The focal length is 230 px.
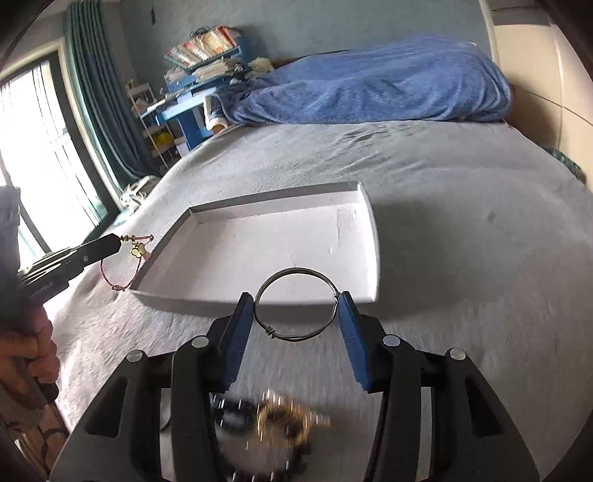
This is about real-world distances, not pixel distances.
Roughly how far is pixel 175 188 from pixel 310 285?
1.710ft

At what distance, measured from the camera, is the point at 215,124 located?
920 millimetres

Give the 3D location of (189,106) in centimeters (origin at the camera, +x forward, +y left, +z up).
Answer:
(126.2, 72.9, 95.5)

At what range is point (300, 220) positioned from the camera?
0.32 meters

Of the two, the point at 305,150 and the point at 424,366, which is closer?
the point at 424,366

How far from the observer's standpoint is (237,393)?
0.16 meters

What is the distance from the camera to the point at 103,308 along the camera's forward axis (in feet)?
0.91

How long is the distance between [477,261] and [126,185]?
2188 millimetres

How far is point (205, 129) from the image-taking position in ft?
5.65

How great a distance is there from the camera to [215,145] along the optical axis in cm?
76.2

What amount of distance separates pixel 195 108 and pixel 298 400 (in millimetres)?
1748

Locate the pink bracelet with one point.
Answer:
(122, 274)

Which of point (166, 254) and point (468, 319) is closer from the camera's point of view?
point (468, 319)

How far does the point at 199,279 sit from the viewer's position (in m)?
0.27

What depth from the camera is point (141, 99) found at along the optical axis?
57.15 inches

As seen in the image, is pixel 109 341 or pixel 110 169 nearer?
pixel 109 341

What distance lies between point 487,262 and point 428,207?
0.396 feet

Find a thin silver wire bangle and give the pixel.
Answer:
(297,271)

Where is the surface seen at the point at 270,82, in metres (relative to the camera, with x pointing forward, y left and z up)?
(1.017, 0.129, 0.879)
